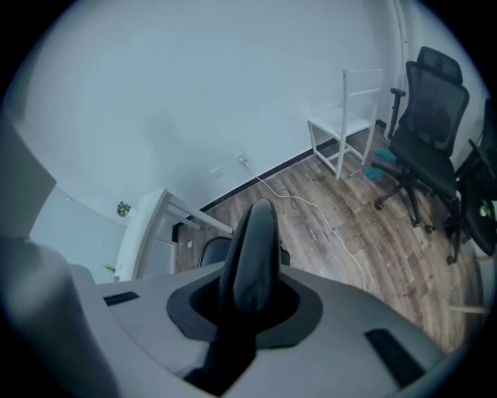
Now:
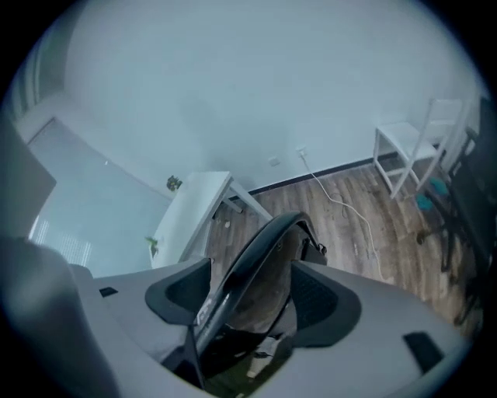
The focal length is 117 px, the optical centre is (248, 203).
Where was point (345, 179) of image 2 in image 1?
[289, 174]
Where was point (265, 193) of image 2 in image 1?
[219, 205]
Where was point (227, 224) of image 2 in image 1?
[190, 243]
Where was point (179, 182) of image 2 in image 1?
[128, 207]
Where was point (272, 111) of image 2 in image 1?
[203, 127]
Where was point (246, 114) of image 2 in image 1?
[180, 134]
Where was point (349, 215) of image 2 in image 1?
[299, 205]
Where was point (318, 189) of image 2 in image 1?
[265, 189]
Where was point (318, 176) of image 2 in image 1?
[263, 179]
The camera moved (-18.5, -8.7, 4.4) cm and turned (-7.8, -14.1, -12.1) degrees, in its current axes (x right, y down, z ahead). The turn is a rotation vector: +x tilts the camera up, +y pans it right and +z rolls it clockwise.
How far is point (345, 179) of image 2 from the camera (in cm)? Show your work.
Match in image 1: (289, 174)
Lens distortion: too large to triangulate
Depth by eye ≈ 94.7 cm
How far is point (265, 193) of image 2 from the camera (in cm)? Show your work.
Match in image 1: (219, 205)
Lens distortion: small
With the camera's turn undone = (219, 205) rotated by (7.8, 14.1, 12.1) degrees = (250, 186)
Disparity in x = 250 − 265 = -15 px
Pixels from centre = 250 − 248 = 2 px
Depth = (focal length × move right − pixels from centre × move ahead) ÷ disparity = (117 × (-18.5) − 2 × 4.4) ÷ (-15) = (-2164.5 − 8.8) ÷ (-15) = -2173.3 ÷ (-15) = 144.9 cm
